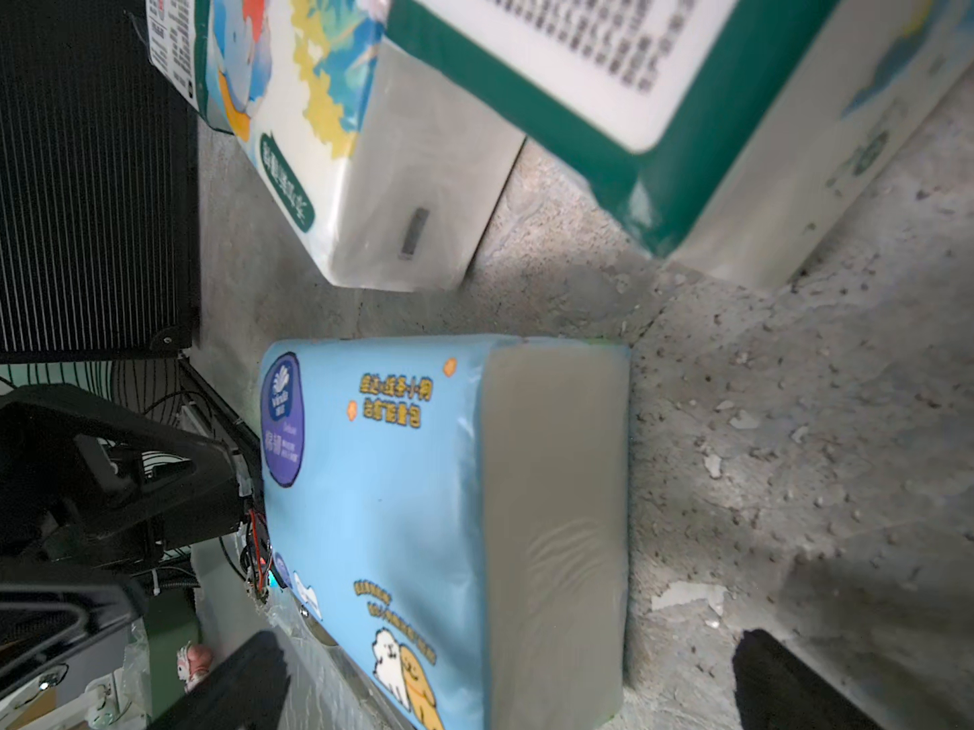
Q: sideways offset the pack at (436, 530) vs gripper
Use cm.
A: It's 1.5 centimeters to the left.
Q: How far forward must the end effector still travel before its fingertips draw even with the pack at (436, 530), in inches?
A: 0.7 inches.
